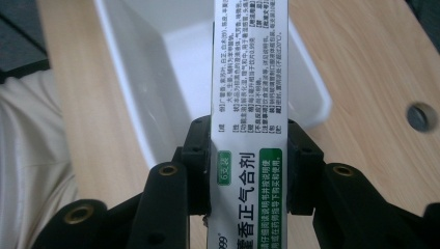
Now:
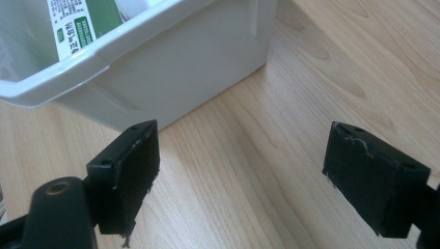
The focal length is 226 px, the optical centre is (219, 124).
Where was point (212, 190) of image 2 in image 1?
hidden
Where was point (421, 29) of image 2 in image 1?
[379, 133]
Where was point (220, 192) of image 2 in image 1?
hidden
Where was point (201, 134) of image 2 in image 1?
hidden
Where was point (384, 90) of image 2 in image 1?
hidden
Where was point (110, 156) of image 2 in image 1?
on the gripper
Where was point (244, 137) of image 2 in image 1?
hidden
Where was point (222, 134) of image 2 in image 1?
hidden
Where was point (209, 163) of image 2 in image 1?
hidden
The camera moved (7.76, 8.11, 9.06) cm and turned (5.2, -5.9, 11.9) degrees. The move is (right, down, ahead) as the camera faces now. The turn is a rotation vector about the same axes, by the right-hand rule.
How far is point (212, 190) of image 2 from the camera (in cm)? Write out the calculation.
In image 1: hidden, so can't triangulate
Depth by eye ~ 19.8 cm
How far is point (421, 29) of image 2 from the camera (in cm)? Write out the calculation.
In image 1: (379, 133)
Lens distortion: small
With the camera's turn undone = (379, 133) rotated by (-5.2, 5.9, -11.9) degrees = (417, 116)
Shift in y = 116 - 29 = 87 px
Pixels from centre = 116 - 124 = -8 px
Depth = (focal length * move down - pixels from centre * move ahead) / shift = (226 * 8.11 - (-8) * 9.06) / 87 = (1832.86 - (-72.48)) / 87 = 1905.34 / 87 = 21.9 cm
